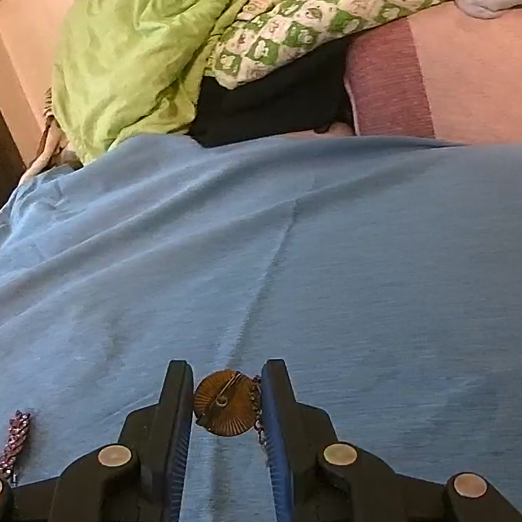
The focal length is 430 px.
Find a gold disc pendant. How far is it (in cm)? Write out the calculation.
Location: (224, 401)
Opposite edges: (225, 369), (225, 436)
Size in the image = 436 - 369 = 67 px
True size ~ 2.0 cm
Depth = focal length * true size / size in the image = 430 * 2.0 / 67 = 12.8 cm
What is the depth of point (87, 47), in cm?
61.2
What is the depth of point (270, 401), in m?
0.102
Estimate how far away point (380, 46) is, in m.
0.489
